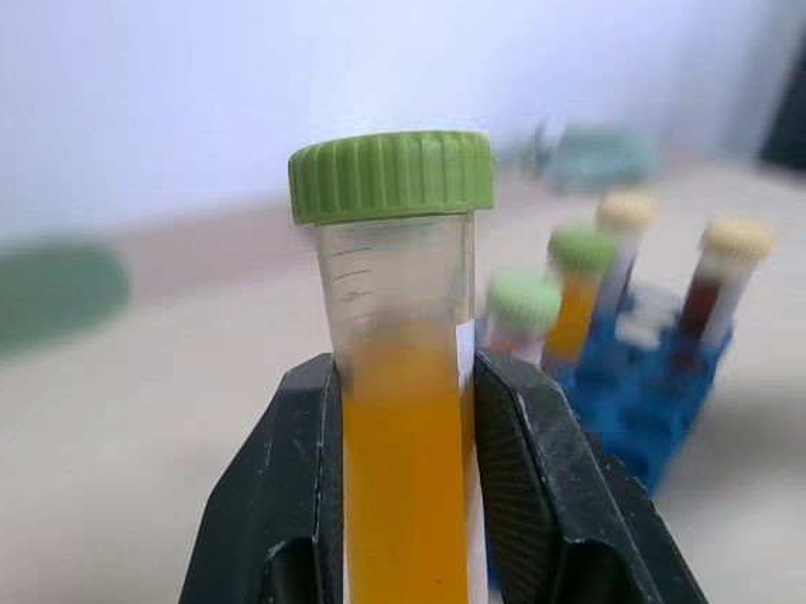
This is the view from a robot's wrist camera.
Depth of the green cap located at (377, 177) from the viewer? (in cm)
=> 7.7 centimetres
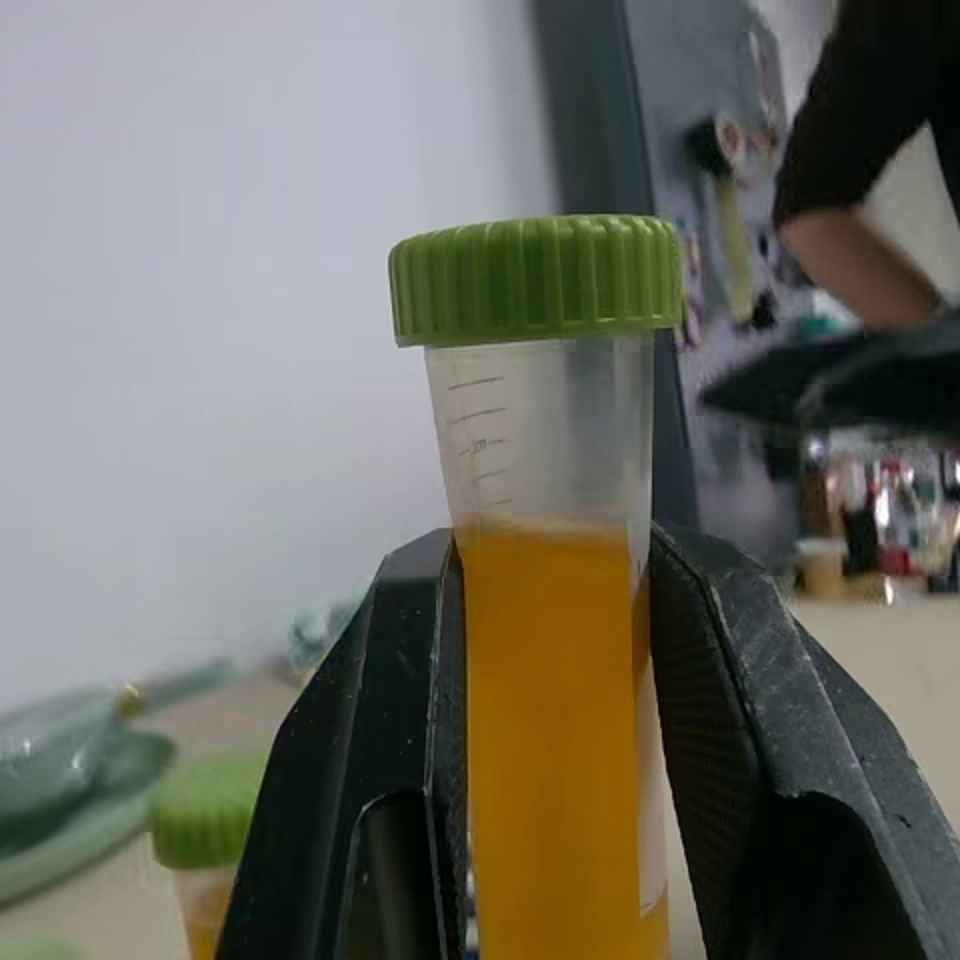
Depth of the green cap located at (549, 279) from the viewer? (in cm)
=> 7.6 centimetres
